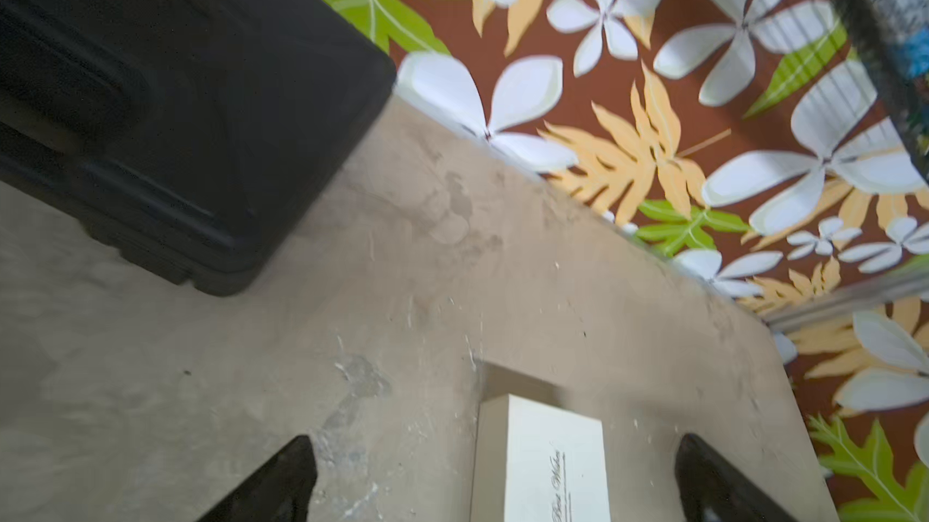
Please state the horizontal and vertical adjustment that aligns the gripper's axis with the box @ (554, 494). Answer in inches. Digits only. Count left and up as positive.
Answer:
(-1.3, -5.7)
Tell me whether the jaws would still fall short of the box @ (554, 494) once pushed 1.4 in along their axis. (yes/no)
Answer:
yes
